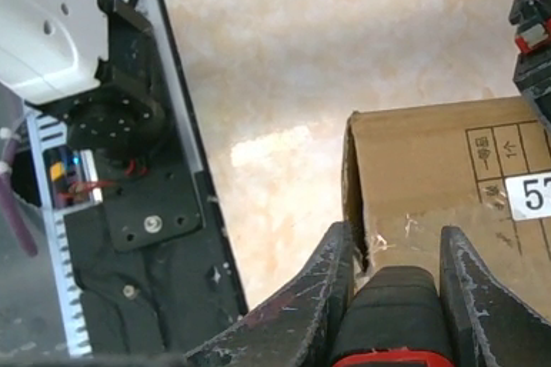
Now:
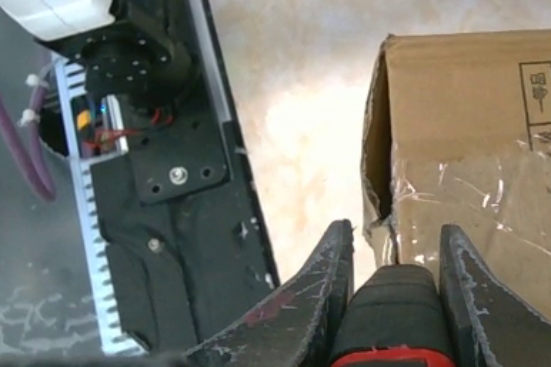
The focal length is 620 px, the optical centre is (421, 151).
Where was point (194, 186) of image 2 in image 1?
[168, 234]
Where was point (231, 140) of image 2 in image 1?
[204, 189]
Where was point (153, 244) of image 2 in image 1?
[128, 291]
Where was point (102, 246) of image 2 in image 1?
[76, 294]
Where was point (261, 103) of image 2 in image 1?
[232, 154]
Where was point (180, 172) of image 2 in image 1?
[154, 220]
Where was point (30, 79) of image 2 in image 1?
[2, 132]
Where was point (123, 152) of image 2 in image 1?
[97, 202]
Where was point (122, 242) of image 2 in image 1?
[96, 289]
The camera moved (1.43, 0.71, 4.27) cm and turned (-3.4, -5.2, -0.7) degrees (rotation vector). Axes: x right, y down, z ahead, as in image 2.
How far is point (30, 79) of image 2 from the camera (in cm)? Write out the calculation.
Match in image 1: (2, 132)
Lens distortion: too large to triangulate
Depth by eye ≈ 48.8 cm
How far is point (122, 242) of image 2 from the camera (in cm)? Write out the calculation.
Match in image 1: (96, 289)
Lens distortion: small
Corrected for the turn = (96, 289) rotated by (3.4, 5.2, 0.7) degrees = (166, 243)
Shift in x = 166 - 122 = 44 px
Pixels from centre = 166 - 421 = -255 px
Depth = (focal length * move right - pixels from centre * move ahead) / shift = (620 * 1.43 - (-255) * 4.27) / 44 = (886.6 - (-1088.85)) / 44 = 1975.45 / 44 = 44.9 cm
